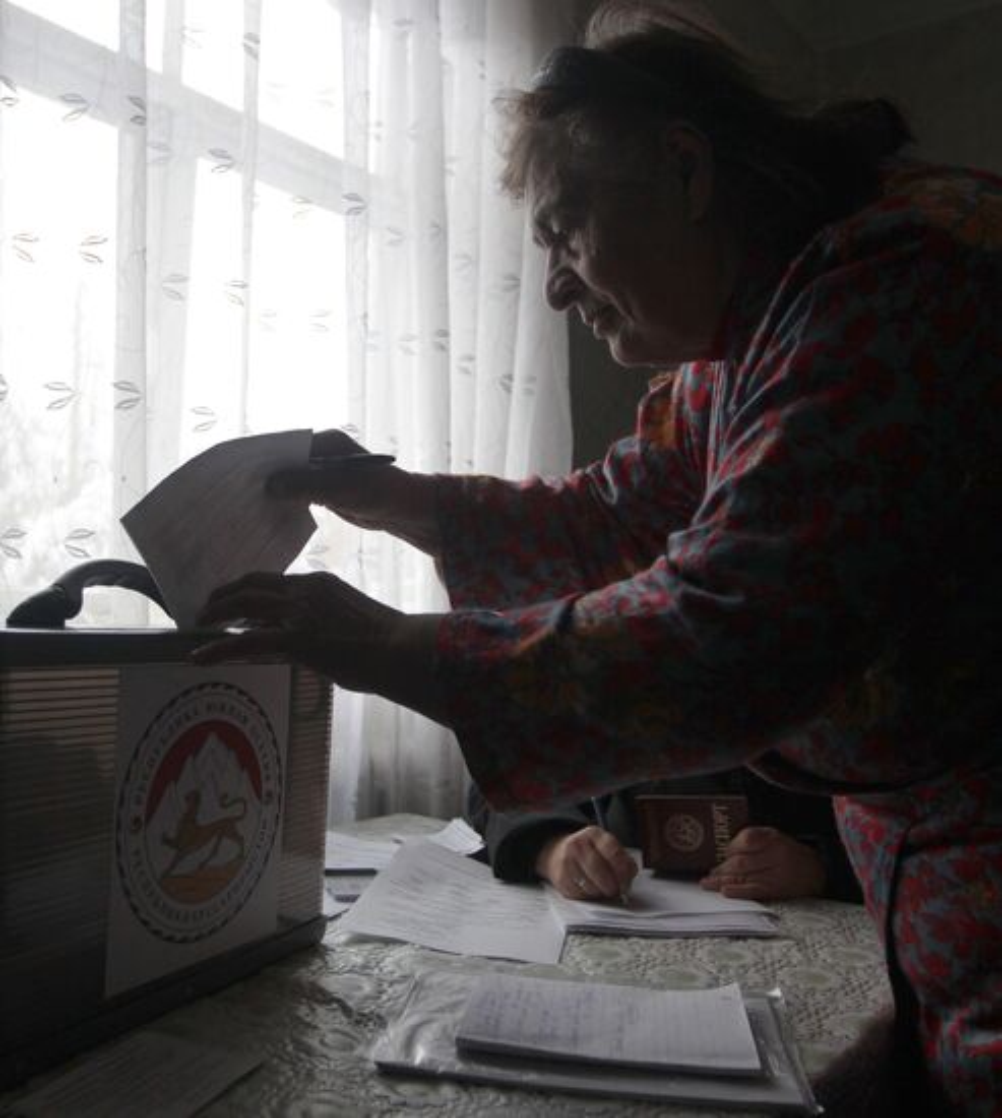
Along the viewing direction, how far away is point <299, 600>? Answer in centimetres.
Approx. 113.1 cm
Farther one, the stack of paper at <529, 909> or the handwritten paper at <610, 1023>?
The stack of paper
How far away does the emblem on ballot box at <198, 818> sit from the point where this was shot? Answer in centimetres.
Approx. 118.6 cm
